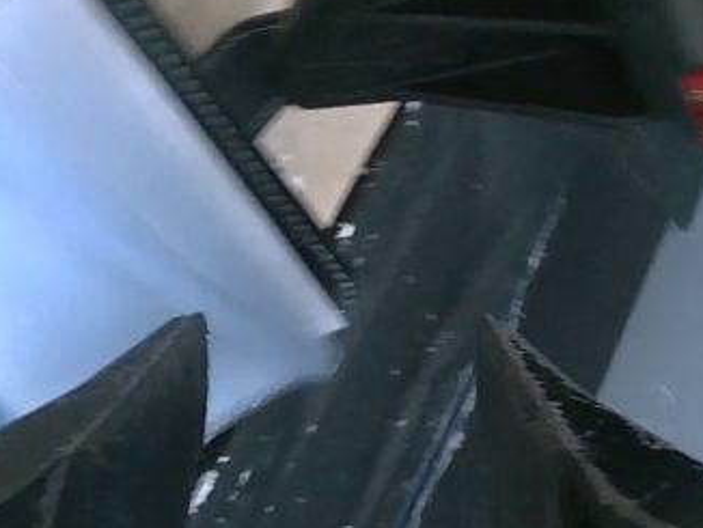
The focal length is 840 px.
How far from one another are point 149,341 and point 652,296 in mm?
203

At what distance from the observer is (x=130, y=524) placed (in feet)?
0.339

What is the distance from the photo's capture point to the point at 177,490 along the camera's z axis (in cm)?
12.7

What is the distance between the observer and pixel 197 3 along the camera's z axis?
0.190 metres

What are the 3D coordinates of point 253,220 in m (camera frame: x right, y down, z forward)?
(-0.019, -0.009, 0.165)

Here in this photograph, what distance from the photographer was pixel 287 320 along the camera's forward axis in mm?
175

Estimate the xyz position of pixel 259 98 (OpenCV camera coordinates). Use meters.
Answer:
(-0.019, -0.035, 0.178)

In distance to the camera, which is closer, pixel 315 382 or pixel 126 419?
pixel 126 419

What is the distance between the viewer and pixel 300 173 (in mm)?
210

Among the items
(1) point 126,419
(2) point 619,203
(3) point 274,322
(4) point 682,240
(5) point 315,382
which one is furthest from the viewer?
(4) point 682,240

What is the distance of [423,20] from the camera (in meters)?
0.134

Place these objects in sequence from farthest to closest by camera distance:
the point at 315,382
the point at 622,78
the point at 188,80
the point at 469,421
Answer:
the point at 469,421, the point at 315,382, the point at 188,80, the point at 622,78

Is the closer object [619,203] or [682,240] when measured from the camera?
[619,203]

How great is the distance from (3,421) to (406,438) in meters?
0.107

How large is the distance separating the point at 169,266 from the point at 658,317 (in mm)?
187

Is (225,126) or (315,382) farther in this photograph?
(315,382)

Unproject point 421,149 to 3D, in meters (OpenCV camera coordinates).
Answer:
(0.019, -0.031, 0.228)

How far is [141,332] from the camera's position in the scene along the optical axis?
6.63 inches

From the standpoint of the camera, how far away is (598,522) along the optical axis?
6.9 cm

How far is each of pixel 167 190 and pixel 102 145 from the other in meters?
0.014

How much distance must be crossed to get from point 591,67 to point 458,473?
13.8 centimetres

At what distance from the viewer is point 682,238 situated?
29.2cm

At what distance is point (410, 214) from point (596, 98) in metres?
0.096
